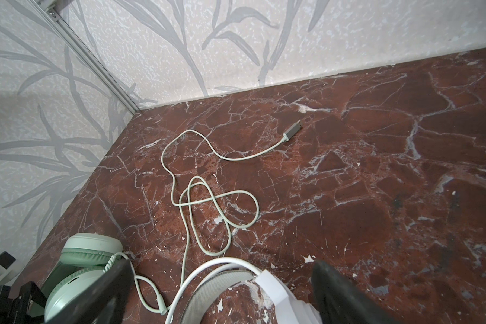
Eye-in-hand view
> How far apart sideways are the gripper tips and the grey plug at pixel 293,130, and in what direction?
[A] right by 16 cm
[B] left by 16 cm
[A] right by 16 cm
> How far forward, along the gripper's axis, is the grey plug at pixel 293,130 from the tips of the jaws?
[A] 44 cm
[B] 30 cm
[B] 30 cm
